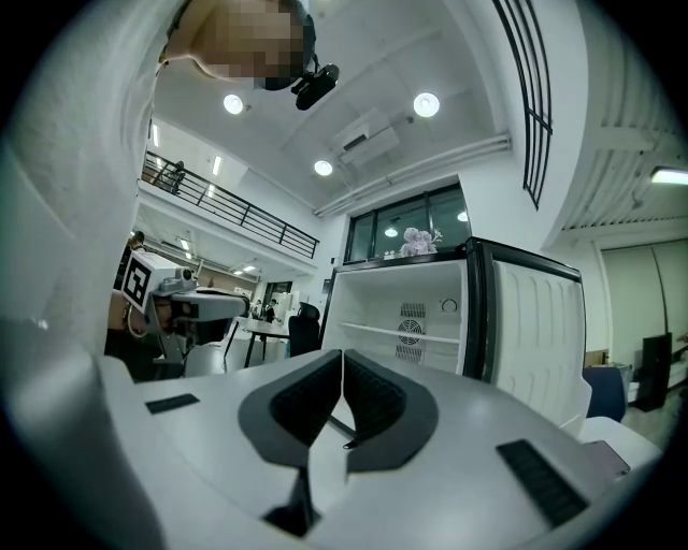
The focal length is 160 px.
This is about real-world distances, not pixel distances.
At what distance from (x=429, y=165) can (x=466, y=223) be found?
1749 millimetres

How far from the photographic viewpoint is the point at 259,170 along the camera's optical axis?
14.233ft

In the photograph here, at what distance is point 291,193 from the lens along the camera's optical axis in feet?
16.660

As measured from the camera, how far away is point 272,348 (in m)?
3.656

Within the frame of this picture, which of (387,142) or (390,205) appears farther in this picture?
(390,205)

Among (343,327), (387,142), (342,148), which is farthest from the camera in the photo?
(342,148)

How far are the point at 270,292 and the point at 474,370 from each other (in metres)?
7.100

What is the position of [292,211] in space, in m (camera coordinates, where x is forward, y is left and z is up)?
(5.225, 1.751, 2.118)

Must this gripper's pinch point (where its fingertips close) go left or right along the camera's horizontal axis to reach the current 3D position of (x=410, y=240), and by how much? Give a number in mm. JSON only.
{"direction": "right", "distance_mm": 199}

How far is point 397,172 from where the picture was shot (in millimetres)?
3806

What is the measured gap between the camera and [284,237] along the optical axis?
4.897 meters

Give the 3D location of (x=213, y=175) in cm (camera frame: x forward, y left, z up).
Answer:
(349.6, 377.2, 280.9)

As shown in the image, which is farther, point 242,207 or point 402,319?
point 242,207

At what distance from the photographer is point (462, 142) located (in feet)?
8.867

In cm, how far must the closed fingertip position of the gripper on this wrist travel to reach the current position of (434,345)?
46.3

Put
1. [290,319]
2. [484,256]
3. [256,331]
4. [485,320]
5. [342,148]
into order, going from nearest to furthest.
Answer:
[485,320], [484,256], [290,319], [256,331], [342,148]

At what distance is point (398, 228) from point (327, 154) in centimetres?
296.2

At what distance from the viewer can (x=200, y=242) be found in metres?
3.902

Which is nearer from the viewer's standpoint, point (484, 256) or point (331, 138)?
point (484, 256)

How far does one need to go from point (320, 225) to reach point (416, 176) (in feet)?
12.219

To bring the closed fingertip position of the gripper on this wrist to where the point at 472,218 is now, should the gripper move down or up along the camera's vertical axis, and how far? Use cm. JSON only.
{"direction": "up", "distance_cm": 114.2}

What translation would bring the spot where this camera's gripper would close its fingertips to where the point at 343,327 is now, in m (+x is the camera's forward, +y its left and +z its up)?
(0.422, -0.005, -0.131)

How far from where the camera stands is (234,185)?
12.767ft

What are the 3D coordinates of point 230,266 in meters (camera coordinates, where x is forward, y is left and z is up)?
(5.647, 4.488, 0.224)

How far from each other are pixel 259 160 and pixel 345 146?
9.409 feet

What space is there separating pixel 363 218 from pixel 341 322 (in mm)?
5121

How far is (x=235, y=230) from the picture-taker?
3.742 meters
